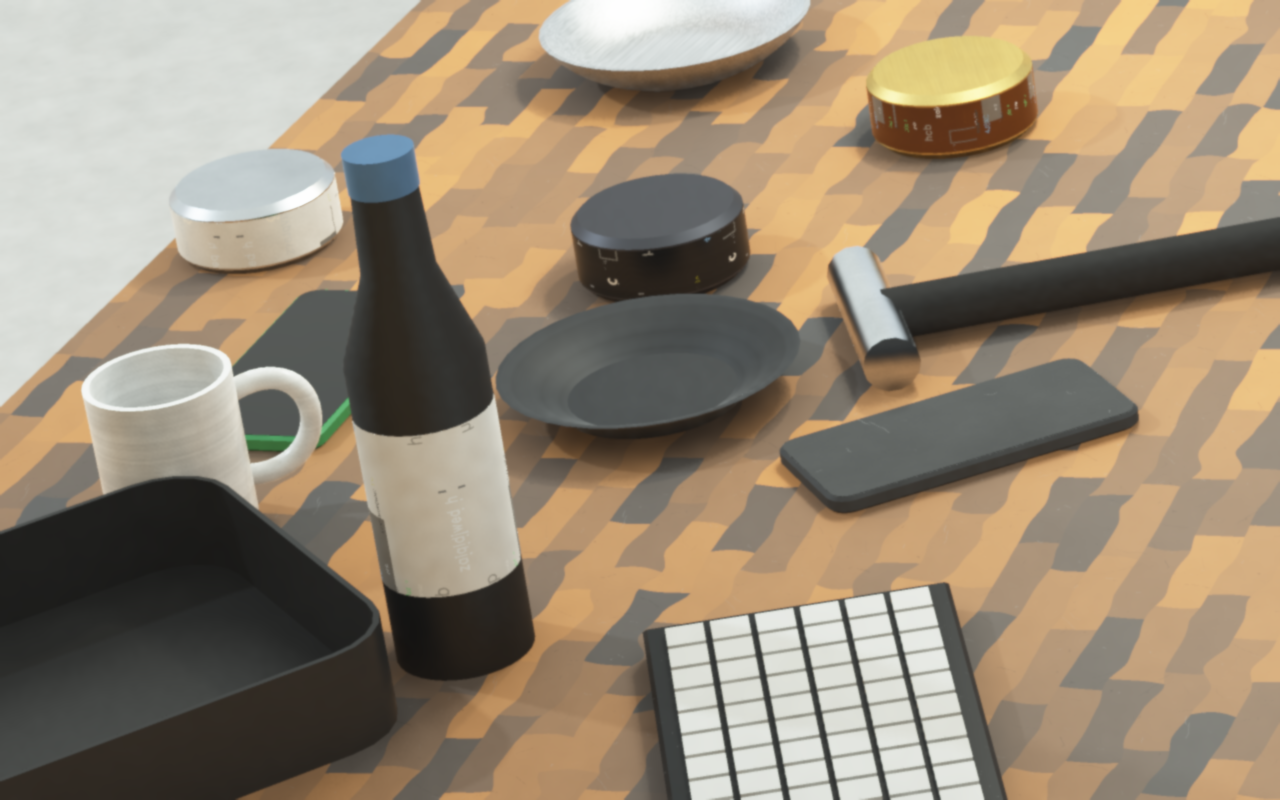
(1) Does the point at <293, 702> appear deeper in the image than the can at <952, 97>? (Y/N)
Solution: N
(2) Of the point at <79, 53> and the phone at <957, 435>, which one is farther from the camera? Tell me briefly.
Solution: The point at <79, 53> lies farther out.
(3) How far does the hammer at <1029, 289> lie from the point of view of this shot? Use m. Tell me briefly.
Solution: About 2.43 m.
